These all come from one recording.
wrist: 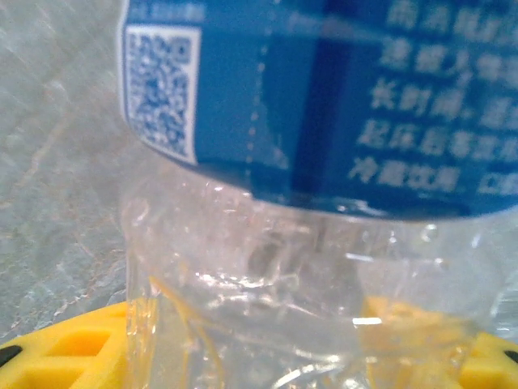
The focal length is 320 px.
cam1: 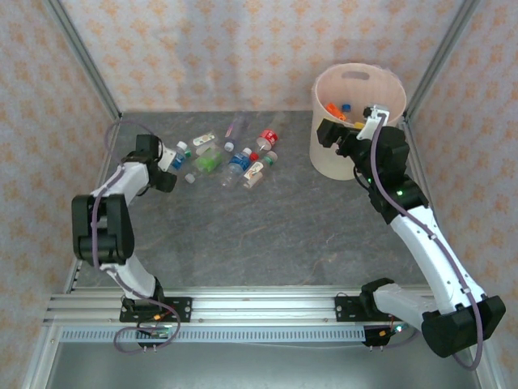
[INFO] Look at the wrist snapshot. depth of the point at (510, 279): 128 millimeters
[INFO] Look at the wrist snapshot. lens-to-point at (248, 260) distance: 150 millimeters
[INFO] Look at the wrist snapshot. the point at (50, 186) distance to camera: 186 millimeters
